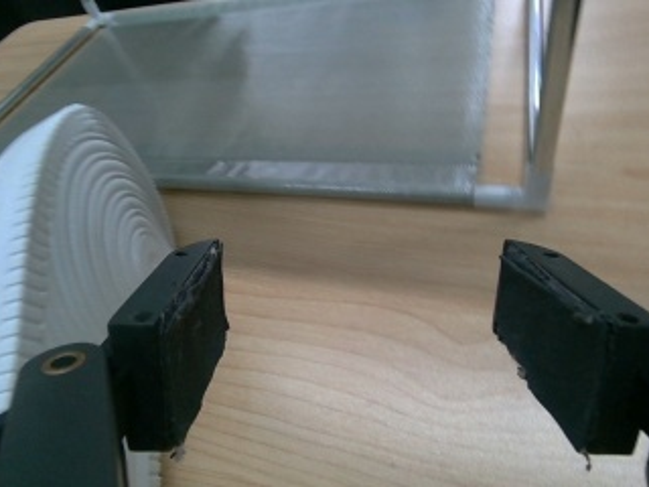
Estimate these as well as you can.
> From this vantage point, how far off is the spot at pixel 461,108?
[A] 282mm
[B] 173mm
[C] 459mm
A
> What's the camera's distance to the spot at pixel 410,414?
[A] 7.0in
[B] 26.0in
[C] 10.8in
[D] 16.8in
A
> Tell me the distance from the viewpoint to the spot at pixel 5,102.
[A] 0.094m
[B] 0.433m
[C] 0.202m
B
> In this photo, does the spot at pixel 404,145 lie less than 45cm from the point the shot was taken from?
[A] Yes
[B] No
A
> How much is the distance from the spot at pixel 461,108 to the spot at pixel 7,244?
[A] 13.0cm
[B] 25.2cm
B
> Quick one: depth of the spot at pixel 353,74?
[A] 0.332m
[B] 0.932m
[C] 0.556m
A
